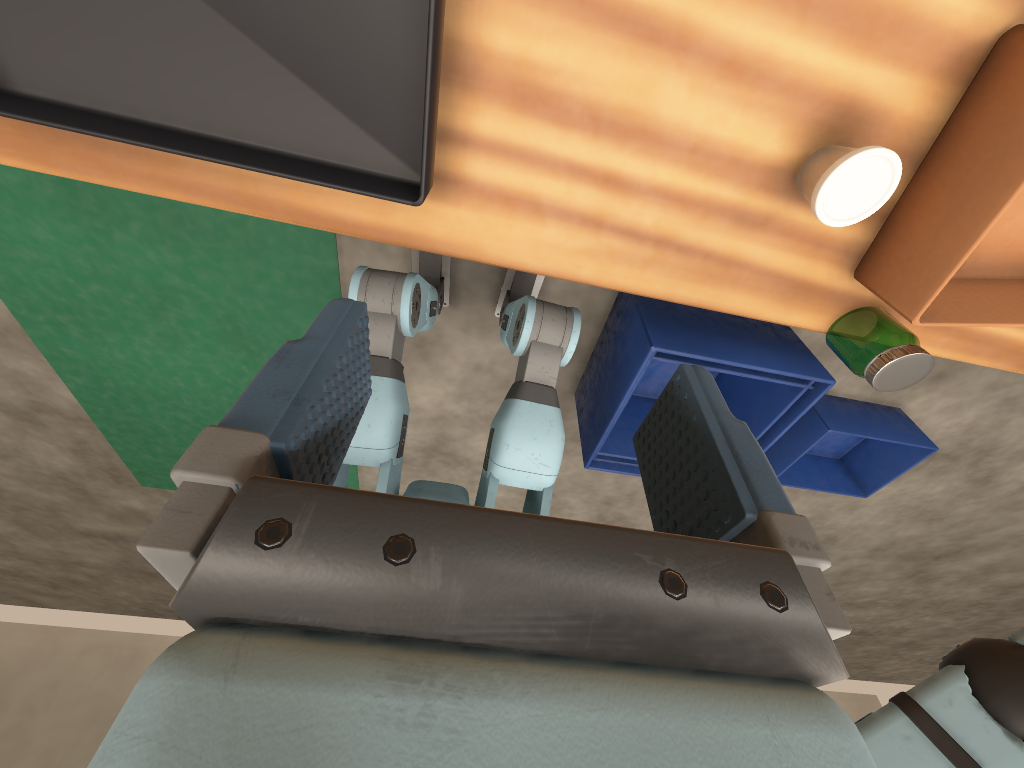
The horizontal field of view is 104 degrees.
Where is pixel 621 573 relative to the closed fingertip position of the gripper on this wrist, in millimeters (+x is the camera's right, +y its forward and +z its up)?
(15, -68, -32)

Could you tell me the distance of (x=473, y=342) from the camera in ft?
4.954

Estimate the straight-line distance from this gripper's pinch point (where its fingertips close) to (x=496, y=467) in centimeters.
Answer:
63.2

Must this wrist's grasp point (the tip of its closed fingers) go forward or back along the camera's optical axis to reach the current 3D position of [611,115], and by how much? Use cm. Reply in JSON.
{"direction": "forward", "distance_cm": 23.3}

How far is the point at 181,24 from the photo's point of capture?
12.80 inches

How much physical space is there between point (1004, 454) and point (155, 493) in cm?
438.8

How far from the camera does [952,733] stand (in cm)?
34.4

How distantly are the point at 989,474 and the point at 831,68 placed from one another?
2.760 meters

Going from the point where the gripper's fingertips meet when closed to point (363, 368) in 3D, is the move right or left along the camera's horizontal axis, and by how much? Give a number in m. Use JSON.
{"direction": "left", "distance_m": 0.046}

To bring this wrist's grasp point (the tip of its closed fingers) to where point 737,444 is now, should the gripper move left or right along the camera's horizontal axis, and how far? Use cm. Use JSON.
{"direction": "right", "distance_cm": 5.5}

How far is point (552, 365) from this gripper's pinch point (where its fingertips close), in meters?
0.679

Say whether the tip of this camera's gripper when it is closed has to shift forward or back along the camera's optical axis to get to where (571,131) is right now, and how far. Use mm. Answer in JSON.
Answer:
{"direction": "forward", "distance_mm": 242}

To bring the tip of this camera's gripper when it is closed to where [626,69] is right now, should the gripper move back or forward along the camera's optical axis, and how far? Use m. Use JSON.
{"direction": "forward", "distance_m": 0.210}

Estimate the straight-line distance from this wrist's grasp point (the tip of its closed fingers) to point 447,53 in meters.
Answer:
0.350

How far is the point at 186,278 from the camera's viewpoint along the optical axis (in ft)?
4.431

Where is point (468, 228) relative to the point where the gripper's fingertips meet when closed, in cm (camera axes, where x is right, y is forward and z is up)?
(-4.9, 30.5, 16.8)

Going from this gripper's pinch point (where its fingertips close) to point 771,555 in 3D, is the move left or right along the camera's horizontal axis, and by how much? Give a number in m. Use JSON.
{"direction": "right", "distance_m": 0.045}

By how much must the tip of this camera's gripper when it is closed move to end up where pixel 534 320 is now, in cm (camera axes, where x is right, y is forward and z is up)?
(4.3, 65.9, 12.4)

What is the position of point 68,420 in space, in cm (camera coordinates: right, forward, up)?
(-208.2, 187.5, -17.1)

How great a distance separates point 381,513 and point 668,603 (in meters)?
0.046
